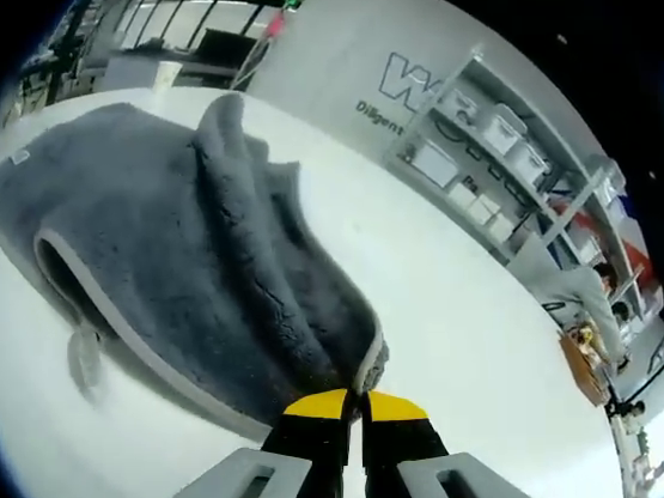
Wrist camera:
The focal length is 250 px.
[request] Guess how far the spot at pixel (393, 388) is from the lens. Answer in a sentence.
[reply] In this image, the depth of the spot at pixel (393, 388) is roughly 17.3 cm.
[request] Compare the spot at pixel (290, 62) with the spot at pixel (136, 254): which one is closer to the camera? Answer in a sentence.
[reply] Of the spot at pixel (290, 62) and the spot at pixel (136, 254), the shallower in depth is the spot at pixel (136, 254).
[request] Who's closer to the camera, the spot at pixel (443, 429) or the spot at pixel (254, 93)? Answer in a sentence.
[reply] Measured from the camera, the closer of the spot at pixel (443, 429) and the spot at pixel (254, 93) is the spot at pixel (443, 429).
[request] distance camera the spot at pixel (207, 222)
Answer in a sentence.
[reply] The range from the camera to the spot at pixel (207, 222) is 18.5 cm.
